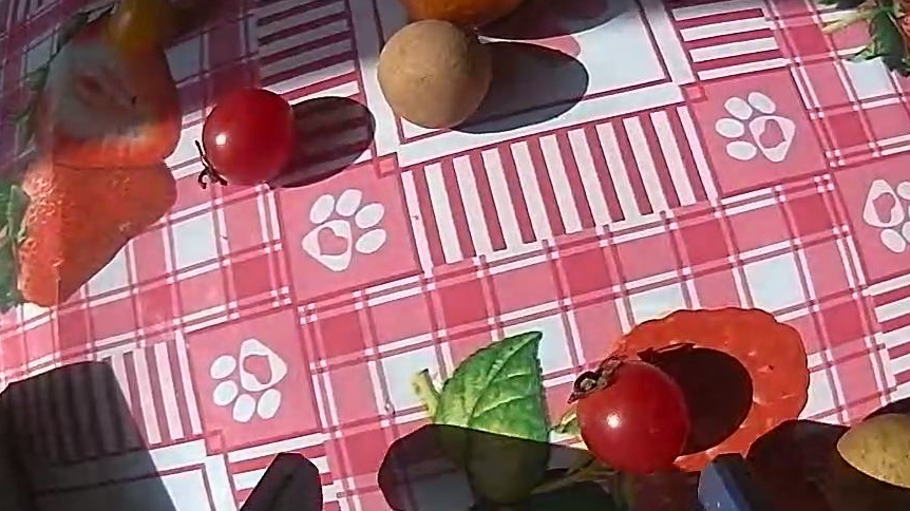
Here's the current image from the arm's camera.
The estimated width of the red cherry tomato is 0.020m.
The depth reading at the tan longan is 0.108m.
